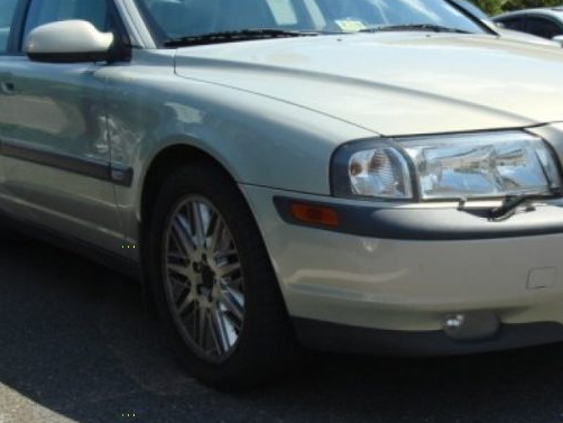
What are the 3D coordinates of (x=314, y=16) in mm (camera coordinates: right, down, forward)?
(137, -807, 4292)

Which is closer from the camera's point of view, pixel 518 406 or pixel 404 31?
pixel 518 406

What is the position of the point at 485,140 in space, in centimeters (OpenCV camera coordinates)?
(59, -21, 301)

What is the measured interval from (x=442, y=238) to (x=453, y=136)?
1.06 feet

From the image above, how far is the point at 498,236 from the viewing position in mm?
2897

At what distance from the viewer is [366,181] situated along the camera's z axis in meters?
3.00

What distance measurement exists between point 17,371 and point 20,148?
122 centimetres

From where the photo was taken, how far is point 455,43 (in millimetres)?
4112

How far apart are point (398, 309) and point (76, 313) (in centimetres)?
216

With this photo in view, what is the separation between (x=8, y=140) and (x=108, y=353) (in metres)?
1.32

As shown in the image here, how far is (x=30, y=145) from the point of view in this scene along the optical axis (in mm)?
4690

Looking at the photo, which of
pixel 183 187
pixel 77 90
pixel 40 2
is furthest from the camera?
pixel 40 2

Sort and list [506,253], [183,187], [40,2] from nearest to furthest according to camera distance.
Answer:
[506,253], [183,187], [40,2]

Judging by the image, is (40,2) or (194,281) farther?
(40,2)

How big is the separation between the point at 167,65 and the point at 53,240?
125cm

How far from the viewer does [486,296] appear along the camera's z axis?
9.68 ft

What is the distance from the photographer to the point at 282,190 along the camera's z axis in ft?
10.3

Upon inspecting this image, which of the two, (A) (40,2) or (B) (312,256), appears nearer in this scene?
(B) (312,256)

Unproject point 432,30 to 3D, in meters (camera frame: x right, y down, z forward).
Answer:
(0.65, -0.78, 4.47)

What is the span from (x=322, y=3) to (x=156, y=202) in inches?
47.9

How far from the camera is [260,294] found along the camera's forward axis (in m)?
3.27

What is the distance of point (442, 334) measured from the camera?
3.02 metres

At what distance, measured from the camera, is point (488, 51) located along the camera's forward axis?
156 inches
